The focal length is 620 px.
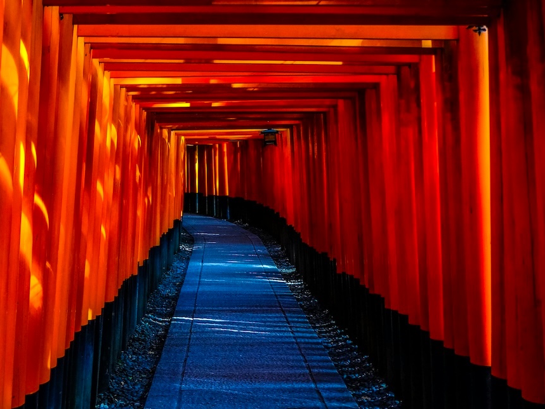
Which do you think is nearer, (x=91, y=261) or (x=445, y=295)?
(x=445, y=295)

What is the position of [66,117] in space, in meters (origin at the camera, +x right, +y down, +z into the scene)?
(-1.37, -0.58, 4.14)

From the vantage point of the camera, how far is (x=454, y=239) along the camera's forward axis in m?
4.52

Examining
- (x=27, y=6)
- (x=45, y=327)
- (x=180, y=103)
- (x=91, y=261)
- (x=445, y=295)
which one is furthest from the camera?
(x=180, y=103)

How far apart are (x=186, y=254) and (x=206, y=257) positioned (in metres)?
1.51

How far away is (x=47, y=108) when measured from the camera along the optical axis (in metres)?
3.75

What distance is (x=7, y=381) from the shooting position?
3087 mm

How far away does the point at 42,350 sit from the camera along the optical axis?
3.77 metres

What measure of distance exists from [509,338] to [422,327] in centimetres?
171

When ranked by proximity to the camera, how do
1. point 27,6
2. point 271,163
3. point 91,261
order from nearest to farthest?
point 27,6 → point 91,261 → point 271,163

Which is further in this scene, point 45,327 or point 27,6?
point 45,327

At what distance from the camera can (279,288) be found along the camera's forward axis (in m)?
11.8

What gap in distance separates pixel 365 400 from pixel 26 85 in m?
4.48

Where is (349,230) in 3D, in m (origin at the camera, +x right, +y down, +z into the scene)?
(1.01, 0.34, 8.17)

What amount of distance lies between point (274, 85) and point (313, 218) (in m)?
4.61

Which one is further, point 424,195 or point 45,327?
point 424,195

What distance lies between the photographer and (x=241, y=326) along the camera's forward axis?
8839 millimetres

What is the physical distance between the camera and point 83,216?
5.26 meters

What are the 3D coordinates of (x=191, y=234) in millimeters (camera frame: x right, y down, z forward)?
(-2723, 997, 21061)

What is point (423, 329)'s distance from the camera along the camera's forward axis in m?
5.20

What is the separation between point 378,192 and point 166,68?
2565 mm

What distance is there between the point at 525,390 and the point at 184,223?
2180cm

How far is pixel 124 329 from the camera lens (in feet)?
26.0
